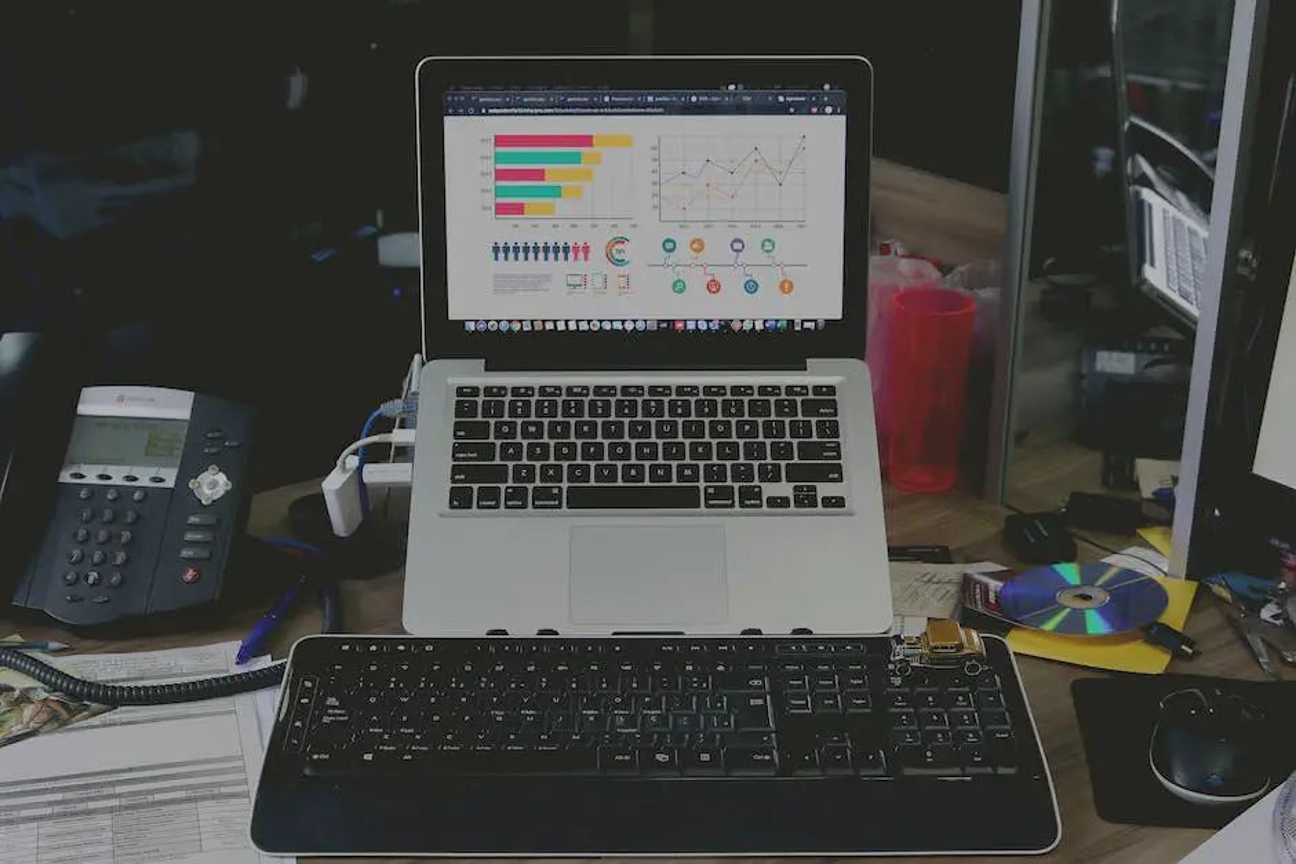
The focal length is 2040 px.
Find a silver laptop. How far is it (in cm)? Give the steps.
Position in the image: (644, 350)
Endpoints: (640, 61), (648, 631)
Span in the image = √((648 − 640)² + (631 − 61)²) = 570 px
Physical span ≈ 40.2 cm
Depth = focal length × physical span ÷ span in the image = 2040 × 40.2 ÷ 570 = 143.9 cm
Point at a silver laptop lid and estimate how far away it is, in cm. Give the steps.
Position in the image: (644, 210)
Endpoints: (421, 210), (867, 210)
Span in the image = 867 − 421 = 446 px
Physical span ≈ 31.7 cm
Depth = focal length × physical span ÷ span in the image = 2040 × 31.7 ÷ 446 = 145.0 cm
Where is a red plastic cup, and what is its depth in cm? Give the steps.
Position in the image: (928, 386)
Endpoints: (921, 491), (934, 288)
Span in the image = √((934 − 921)² + (491 − 288)²) = 203 px
Physical span ≈ 16.0 cm
Depth = focal length × physical span ÷ span in the image = 2040 × 16.0 ÷ 203 = 160.8 cm
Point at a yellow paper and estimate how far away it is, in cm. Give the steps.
Position in the image: (1111, 645)
Endpoints: (1019, 653), (1186, 622)
Span in the image = √((1186 − 1019)² + (653 − 622)²) = 170 px
Physical span ≈ 11.5 cm
Depth = focal length × physical span ÷ span in the image = 2040 × 11.5 ÷ 170 = 138.0 cm
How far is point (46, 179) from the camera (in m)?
1.502
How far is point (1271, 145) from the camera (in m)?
1.340
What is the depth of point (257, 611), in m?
1.442
